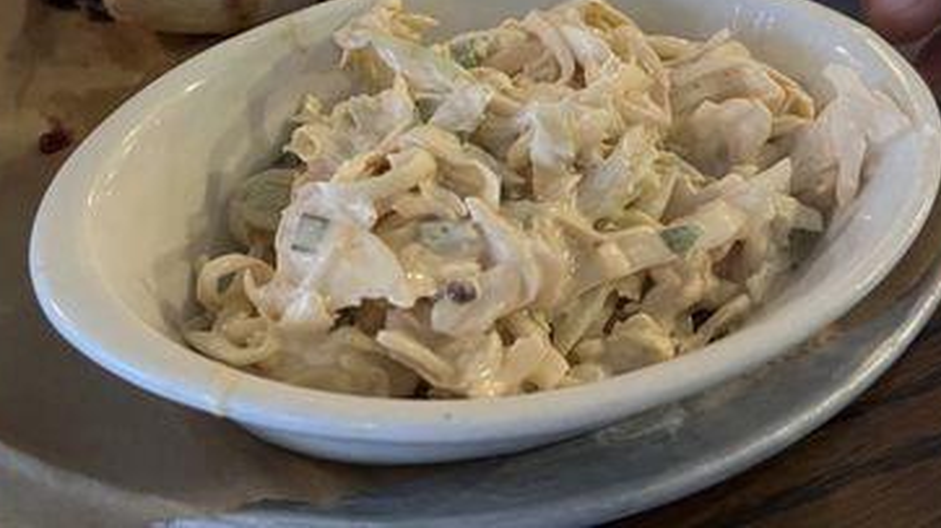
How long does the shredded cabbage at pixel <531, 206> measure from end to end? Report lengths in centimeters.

15 centimeters

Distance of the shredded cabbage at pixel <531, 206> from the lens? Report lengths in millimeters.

477 millimeters

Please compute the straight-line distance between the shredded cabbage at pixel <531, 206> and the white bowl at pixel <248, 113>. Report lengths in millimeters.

76 millimeters

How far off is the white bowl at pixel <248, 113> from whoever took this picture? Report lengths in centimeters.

52 centimeters

